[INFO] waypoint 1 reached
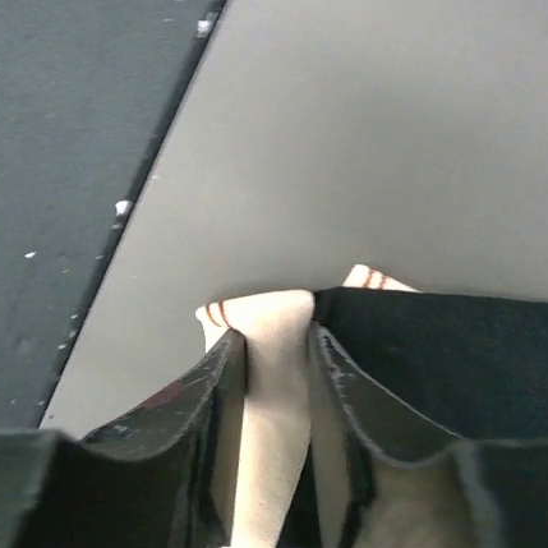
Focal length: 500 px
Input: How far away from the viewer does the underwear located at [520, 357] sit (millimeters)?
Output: ~143mm.
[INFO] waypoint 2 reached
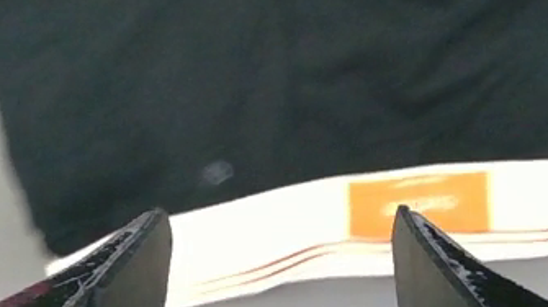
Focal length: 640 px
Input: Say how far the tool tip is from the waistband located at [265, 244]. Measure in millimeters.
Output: ~82mm.
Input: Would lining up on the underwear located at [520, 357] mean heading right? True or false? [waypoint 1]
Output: True.
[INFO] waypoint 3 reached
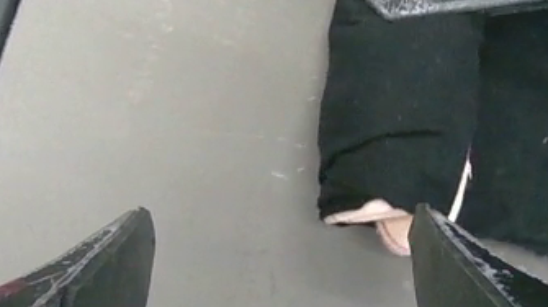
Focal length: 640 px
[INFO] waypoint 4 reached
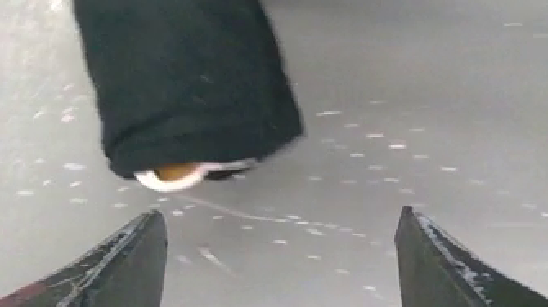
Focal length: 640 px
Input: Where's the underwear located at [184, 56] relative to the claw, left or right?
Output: Left.
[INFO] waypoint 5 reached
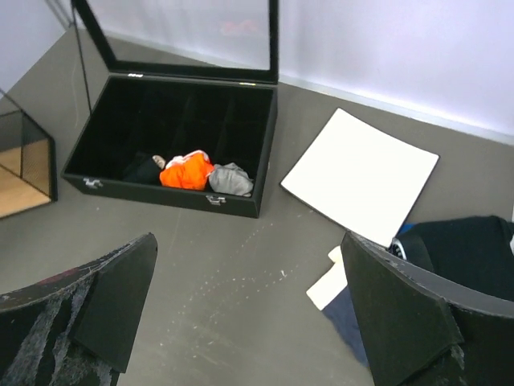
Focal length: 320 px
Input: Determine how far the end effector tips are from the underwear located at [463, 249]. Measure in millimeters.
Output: ~433mm.
